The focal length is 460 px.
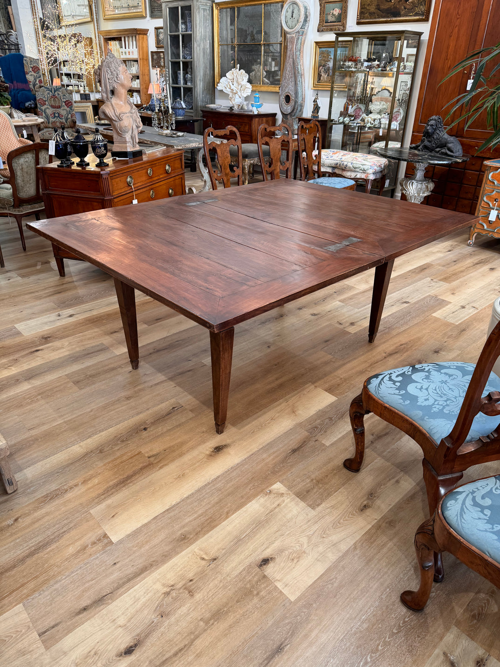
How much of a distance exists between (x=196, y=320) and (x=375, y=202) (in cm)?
167

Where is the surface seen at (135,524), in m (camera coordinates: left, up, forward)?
(0.38, -0.64, 1.54)

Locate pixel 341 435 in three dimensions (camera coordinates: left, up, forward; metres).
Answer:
(-0.39, -0.43, 1.95)

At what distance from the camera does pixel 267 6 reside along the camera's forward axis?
18.7 feet

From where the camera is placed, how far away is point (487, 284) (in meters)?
3.39

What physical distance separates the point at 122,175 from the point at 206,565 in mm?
2525

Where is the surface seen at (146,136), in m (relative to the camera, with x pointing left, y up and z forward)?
(1.01, 1.92, 4.49)

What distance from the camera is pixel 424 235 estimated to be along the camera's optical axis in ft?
6.57

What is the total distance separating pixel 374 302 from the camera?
2.51 metres

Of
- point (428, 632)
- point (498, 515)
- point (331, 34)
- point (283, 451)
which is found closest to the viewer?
point (498, 515)

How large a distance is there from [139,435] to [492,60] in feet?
13.7

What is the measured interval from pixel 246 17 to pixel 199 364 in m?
5.61

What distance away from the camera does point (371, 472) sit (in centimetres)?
178

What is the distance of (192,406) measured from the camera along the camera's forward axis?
6.87 feet

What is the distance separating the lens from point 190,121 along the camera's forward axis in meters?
6.75

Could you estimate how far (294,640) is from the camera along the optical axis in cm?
123

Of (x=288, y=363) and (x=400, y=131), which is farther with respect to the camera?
(x=400, y=131)

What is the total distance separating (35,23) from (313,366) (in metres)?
9.55

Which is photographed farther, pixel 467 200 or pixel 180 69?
pixel 180 69

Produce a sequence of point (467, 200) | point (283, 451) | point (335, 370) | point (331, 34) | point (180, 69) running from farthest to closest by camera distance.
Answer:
point (180, 69) → point (331, 34) → point (467, 200) → point (335, 370) → point (283, 451)

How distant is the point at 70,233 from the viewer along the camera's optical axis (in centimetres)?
189

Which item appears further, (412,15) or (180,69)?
(180,69)

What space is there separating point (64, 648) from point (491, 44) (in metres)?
4.88
